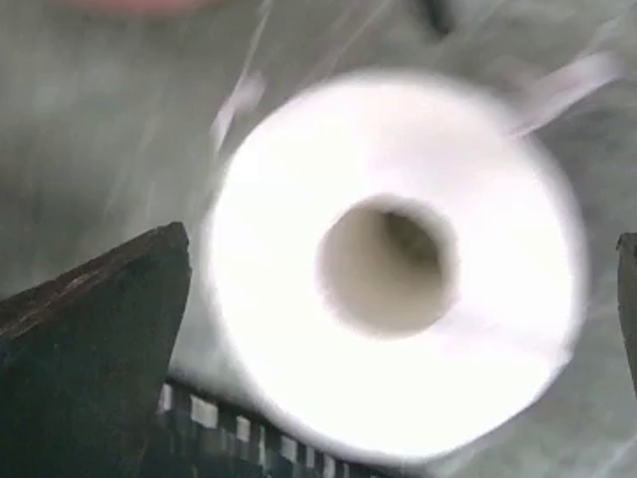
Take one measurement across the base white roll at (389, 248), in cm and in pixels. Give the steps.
Physical size ≈ 10.9 cm
Edge pixels: (310, 90), (482, 434)
Size in pixels = √((482 - 310)² + (434 - 90)²) = 385 px
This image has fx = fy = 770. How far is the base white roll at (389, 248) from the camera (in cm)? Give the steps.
Distance from the camera = focal length · physical size / size in pixels = 770 · 10.9 / 385 = 21.8 cm
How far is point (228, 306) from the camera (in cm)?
22.3
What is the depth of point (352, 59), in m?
0.334
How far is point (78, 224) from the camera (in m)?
0.349
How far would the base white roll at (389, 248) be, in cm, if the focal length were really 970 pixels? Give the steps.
Distance from the camera = focal length · physical size / size in pixels = 970 · 10.9 / 385 = 27.5 cm
